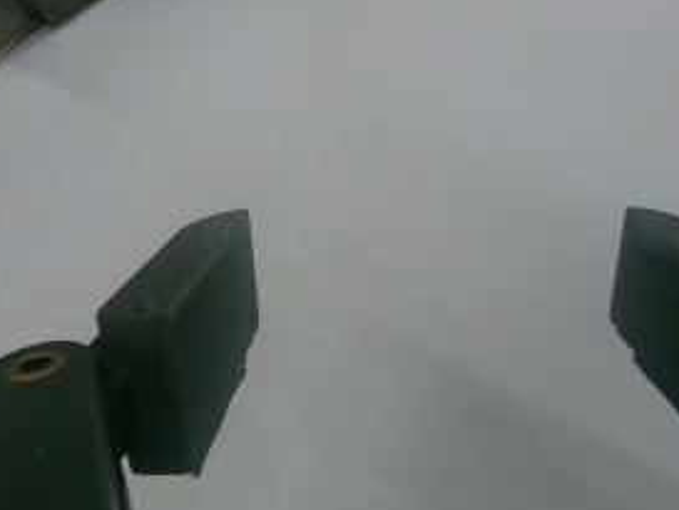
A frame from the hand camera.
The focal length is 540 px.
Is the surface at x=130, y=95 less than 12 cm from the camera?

No

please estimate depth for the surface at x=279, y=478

The distance between the camera and the surface at x=279, y=478 comes out to 14.0 cm.

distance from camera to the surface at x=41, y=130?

The surface at x=41, y=130 appears at a camera distance of 21.9 cm.

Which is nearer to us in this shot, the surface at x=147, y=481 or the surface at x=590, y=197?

Measured from the camera, the closer of the surface at x=147, y=481 and the surface at x=590, y=197 is the surface at x=147, y=481.

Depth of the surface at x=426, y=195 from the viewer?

From the viewpoint of this photo, the surface at x=426, y=195 is 18.2 cm away.

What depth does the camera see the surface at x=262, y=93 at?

The photo places the surface at x=262, y=93 at a depth of 21.8 cm.

